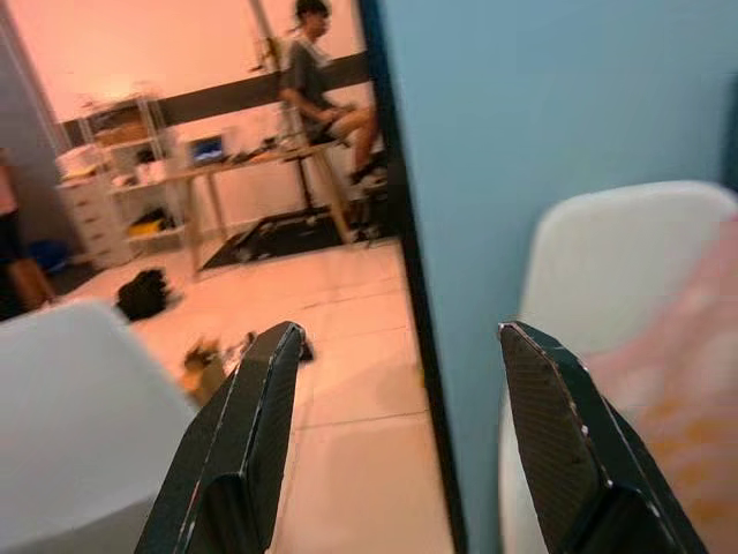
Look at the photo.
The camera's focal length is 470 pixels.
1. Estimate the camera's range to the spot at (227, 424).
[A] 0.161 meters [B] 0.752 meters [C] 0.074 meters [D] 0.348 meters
[C] 0.074 meters
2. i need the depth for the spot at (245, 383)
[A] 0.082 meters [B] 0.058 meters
[A] 0.082 meters
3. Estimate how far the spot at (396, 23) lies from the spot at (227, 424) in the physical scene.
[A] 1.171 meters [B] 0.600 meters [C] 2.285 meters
[B] 0.600 meters
